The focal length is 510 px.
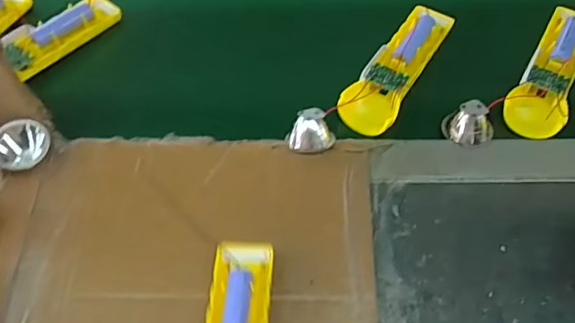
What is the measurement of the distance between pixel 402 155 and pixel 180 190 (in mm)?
187

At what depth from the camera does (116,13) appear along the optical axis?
513 millimetres

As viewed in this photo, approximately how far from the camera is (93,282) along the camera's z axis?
1.275 ft

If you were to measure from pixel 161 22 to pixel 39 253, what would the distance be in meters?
0.250

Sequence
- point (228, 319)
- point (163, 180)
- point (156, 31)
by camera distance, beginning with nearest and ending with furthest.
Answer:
point (228, 319) → point (163, 180) → point (156, 31)

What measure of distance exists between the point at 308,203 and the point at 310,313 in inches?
3.40

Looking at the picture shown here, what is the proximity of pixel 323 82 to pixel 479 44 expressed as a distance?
149mm

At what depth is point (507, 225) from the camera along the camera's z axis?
0.390m

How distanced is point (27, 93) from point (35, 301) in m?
0.159

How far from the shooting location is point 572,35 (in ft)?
1.420

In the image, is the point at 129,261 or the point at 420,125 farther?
the point at 420,125

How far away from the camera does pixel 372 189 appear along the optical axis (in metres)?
0.414

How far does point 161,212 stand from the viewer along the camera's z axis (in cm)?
41.1

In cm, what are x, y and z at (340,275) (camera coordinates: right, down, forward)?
(3.9, 8.6, 38.3)

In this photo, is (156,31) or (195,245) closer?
(195,245)

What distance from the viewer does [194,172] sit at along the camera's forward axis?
0.427 metres

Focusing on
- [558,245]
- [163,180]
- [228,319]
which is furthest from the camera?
[163,180]

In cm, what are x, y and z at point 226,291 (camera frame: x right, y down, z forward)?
(-4.2, 9.0, 35.5)

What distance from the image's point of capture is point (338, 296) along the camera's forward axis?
1.232 feet

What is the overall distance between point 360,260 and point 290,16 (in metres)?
0.256

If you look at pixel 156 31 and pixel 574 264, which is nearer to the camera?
pixel 574 264

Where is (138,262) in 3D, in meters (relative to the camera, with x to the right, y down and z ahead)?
(-0.114, 0.077, 0.395)

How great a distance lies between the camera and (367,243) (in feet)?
1.289
